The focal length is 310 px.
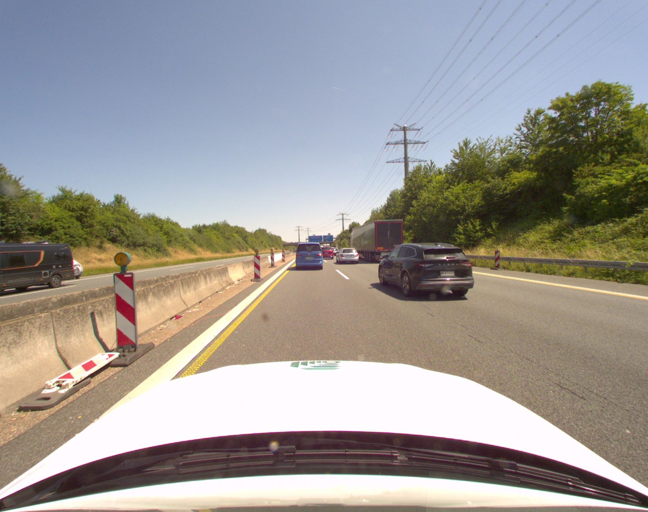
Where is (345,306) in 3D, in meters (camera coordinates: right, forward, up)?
(0.54, 7.91, -1.25)

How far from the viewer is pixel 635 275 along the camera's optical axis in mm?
12559

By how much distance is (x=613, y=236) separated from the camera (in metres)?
17.1

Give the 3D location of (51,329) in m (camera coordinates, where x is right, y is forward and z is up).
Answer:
(-3.29, 3.57, -0.87)

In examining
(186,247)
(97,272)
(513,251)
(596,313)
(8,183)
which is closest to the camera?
(596,313)

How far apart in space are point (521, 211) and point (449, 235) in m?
6.79

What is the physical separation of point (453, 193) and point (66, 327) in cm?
3623

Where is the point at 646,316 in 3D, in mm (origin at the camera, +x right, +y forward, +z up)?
(6492, 6529, -1197)

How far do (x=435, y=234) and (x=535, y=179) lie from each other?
35.3ft

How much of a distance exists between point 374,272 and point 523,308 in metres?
11.0

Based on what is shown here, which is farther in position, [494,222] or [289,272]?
[494,222]

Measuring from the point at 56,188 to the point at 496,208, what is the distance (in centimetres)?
5121

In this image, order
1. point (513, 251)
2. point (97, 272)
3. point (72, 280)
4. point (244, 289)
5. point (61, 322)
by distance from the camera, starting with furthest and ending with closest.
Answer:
point (513, 251) > point (97, 272) > point (72, 280) > point (244, 289) > point (61, 322)

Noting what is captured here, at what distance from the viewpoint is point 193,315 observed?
22.7ft

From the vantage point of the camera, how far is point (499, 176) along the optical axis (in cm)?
3356

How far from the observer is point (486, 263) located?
867 inches

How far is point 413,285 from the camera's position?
8.91 meters

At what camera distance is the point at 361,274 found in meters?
17.0

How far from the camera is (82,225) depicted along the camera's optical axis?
121 ft

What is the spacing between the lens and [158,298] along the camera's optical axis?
6415 mm

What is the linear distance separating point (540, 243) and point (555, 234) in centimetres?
99

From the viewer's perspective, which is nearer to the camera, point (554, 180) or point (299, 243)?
point (299, 243)

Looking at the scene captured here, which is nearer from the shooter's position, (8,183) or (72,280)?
(72,280)
